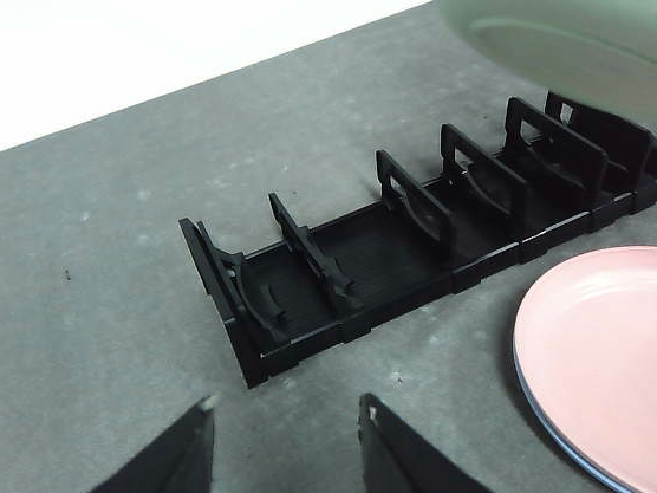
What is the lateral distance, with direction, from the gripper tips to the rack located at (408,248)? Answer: right by 10 centimetres
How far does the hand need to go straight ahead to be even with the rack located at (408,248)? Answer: 33 centimetres
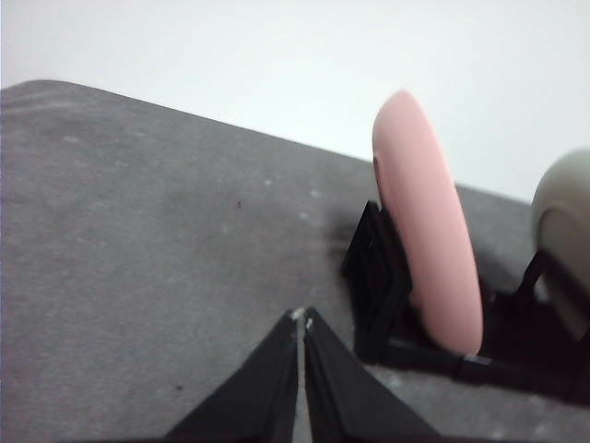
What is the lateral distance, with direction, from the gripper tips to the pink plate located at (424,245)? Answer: right by 7 centimetres
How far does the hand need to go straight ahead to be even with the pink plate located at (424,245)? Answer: 12 centimetres
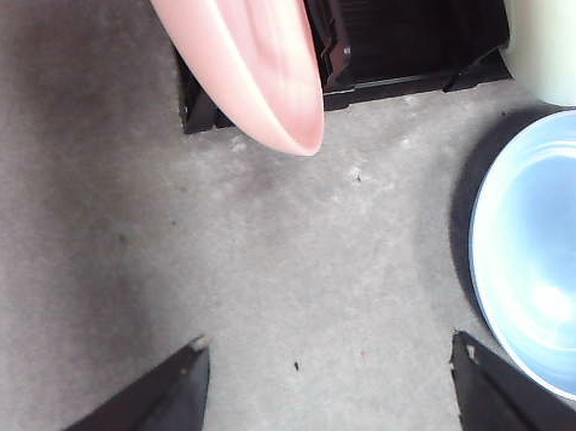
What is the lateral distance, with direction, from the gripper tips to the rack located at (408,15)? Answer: right by 5 centimetres
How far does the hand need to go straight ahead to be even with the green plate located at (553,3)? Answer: 15 centimetres
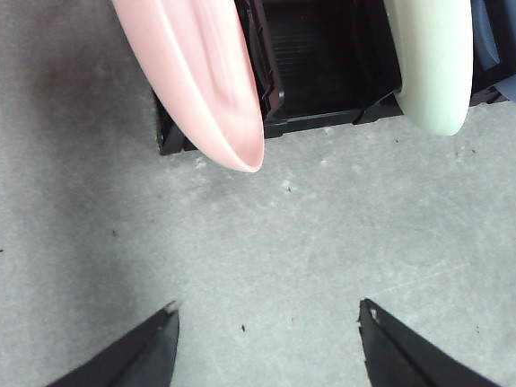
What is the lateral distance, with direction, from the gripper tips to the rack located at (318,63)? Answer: right by 4 centimetres
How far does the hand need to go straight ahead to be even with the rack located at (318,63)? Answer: 29 centimetres
